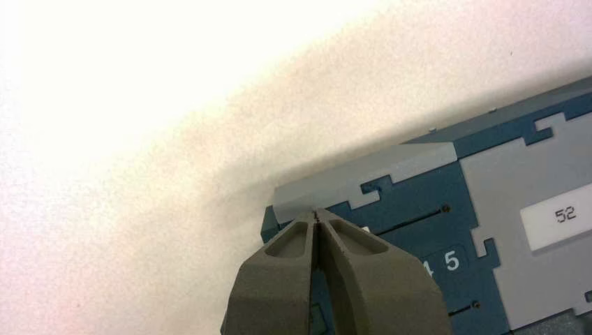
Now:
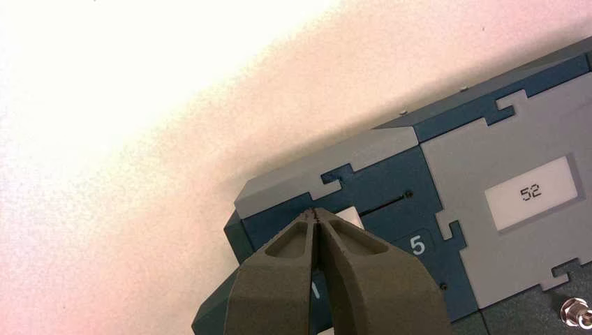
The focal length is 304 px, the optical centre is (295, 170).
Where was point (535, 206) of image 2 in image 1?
[569, 229]
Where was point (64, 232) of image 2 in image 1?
[86, 229]
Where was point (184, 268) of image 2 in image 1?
[203, 272]
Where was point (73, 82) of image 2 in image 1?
[109, 80]
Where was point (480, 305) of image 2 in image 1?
[512, 326]
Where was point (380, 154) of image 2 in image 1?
[420, 167]
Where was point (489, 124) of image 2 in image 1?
[527, 144]
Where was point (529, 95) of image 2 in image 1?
[568, 118]
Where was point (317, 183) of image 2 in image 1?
[357, 193]
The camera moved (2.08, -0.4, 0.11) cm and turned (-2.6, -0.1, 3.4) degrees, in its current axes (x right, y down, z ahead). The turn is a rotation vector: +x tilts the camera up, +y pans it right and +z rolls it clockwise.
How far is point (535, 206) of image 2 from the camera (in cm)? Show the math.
Same point in image 1: (569, 229)
Lens distortion: small
With the camera's turn undone = (569, 229) rotated by (2.6, 0.1, -3.4) degrees = (571, 199)
Disparity in x = 571 − 535 = 36 px
Pixels from centre = 571 − 295 = 276 px
Depth = (focal length × move right − pixels from centre × move ahead) / disparity = (304 × 2.08 − 276 × 0.11) / 36 = (632.32 − 30.36) / 36 = 601.96 / 36 = 16.7 cm
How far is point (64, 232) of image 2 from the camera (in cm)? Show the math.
Same point in image 1: (86, 229)
Lens distortion: small
With the camera's turn undone = (86, 229) rotated by (2.6, 0.1, -3.4) degrees = (92, 227)
Disparity in x = 92 − 64 = 28 px
Pixels from centre = 92 − 295 = -203 px
Depth = (focal length × move right − pixels from centre × move ahead) / disparity = (304 × 2.08 − (-203) × 0.11) / 28 = (632.32 − (-22.33)) / 28 = 654.65 / 28 = 23.4 cm
